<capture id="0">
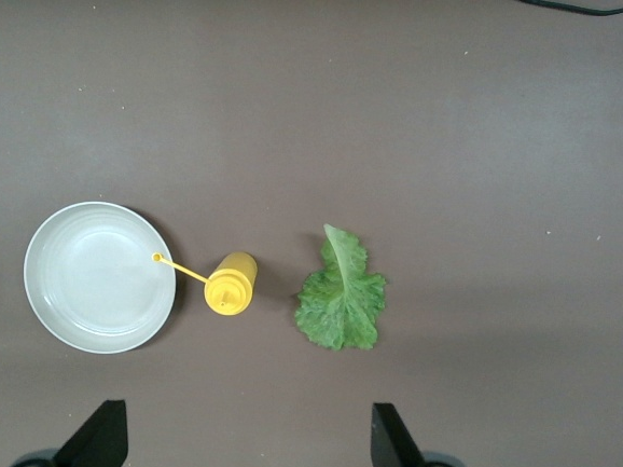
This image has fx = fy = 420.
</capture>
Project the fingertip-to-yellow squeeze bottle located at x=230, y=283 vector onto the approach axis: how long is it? approximately 9.4 in
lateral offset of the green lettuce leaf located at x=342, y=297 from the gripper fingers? 3.6 in to the right
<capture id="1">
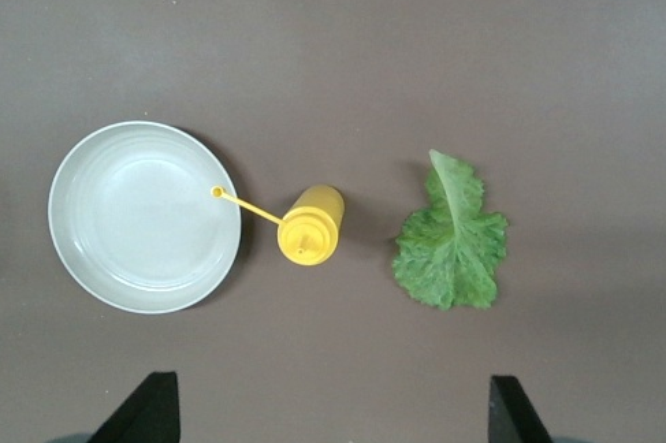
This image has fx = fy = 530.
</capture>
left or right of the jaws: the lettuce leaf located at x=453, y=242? right
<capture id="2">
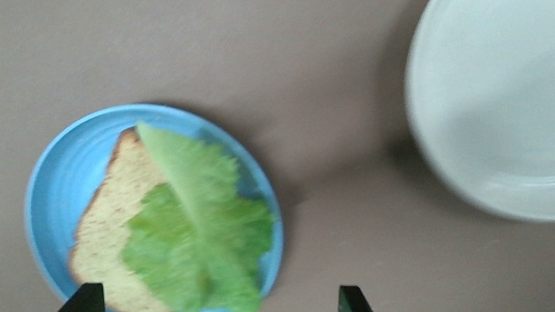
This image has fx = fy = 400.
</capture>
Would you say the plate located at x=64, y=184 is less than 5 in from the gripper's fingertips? no
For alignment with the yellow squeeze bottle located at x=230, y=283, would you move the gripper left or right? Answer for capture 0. left
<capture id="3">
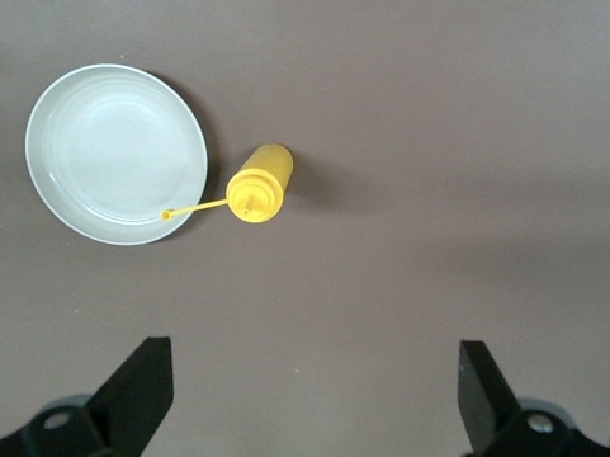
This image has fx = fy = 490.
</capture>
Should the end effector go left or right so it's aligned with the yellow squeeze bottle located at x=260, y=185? left
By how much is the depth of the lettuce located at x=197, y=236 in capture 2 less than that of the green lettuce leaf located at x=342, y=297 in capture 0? 10.2 in
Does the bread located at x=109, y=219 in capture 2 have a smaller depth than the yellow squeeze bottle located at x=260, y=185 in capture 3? yes
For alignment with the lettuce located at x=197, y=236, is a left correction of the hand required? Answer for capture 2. yes
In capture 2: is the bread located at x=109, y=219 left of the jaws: yes
